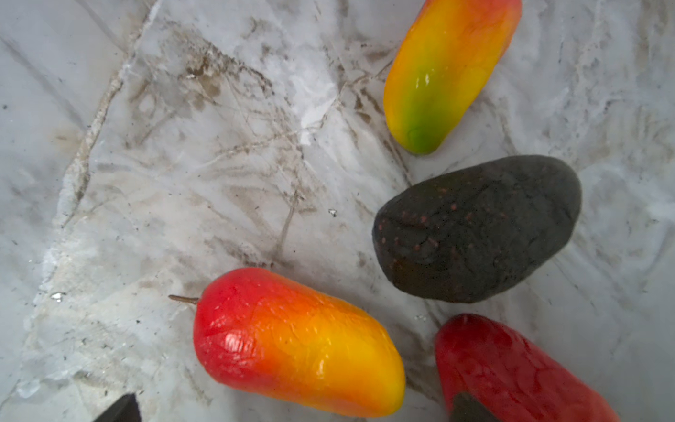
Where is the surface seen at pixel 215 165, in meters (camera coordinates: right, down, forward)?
(-0.058, -0.020, 0.146)

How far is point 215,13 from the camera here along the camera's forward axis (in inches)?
6.19

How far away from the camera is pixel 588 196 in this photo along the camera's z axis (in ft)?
0.640

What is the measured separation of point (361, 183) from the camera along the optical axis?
16.3cm

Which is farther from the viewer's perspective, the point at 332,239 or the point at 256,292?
the point at 332,239

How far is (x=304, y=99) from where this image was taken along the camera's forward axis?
0.162 meters

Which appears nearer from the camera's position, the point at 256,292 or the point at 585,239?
the point at 256,292

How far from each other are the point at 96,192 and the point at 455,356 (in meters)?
0.171

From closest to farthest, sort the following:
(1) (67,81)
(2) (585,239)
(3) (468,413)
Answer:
(3) (468,413) < (1) (67,81) < (2) (585,239)

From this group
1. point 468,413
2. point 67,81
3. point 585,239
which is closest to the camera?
point 468,413

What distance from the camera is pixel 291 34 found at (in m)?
0.166

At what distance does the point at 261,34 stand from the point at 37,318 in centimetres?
15.8

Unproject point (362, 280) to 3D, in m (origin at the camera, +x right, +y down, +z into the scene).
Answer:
(0.011, 0.031, 0.156)

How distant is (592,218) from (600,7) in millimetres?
120

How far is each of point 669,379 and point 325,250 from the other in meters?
0.194

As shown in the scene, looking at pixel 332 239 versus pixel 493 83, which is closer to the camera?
pixel 332 239

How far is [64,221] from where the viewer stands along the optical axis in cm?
12.6

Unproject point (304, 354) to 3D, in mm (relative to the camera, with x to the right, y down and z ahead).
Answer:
(-12, 46, 108)

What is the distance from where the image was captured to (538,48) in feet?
0.662

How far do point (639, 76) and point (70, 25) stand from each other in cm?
30.9

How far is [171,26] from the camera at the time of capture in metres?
0.151

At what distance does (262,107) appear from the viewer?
6.15 inches

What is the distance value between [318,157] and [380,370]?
0.093 m
